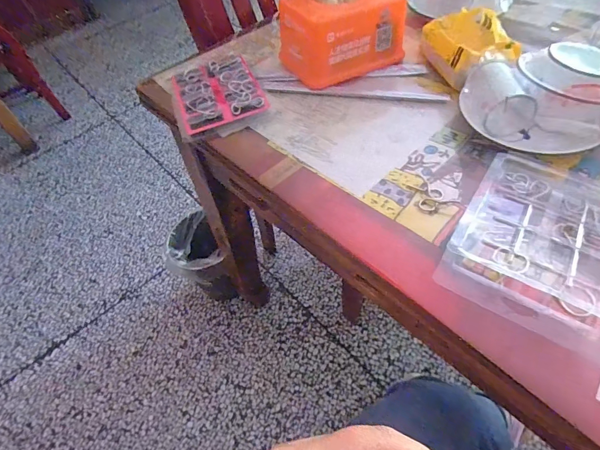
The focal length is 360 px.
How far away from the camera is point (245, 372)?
1.001m

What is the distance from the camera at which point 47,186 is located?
4.943 feet

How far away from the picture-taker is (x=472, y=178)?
390mm

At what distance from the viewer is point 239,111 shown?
1.556 feet

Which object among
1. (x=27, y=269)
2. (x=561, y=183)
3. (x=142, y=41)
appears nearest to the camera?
(x=561, y=183)

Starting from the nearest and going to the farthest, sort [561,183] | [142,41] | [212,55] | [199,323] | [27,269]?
[561,183]
[212,55]
[199,323]
[27,269]
[142,41]

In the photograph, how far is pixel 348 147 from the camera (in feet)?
1.443

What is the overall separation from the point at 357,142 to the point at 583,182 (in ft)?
0.782

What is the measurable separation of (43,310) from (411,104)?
1.226 m

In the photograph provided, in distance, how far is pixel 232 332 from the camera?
1.076 metres

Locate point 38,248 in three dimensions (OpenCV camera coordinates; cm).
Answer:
(-93.8, 8.3, 130.5)

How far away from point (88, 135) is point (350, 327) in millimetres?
1539

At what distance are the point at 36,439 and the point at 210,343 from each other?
1.546 ft

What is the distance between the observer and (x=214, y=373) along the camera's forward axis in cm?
100.6

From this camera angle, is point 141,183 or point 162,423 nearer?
point 162,423

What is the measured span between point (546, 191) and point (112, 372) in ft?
3.627

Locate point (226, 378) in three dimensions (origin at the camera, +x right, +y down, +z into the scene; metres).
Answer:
(-0.203, 0.420, 0.998)

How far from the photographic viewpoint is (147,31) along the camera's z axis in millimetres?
2312

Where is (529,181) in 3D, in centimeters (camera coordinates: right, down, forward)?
(23.1, -4.4, 36.5)

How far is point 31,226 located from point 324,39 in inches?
55.43

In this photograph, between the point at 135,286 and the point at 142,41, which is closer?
the point at 135,286

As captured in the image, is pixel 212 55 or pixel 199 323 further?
pixel 199 323

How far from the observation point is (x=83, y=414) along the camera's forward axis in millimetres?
952
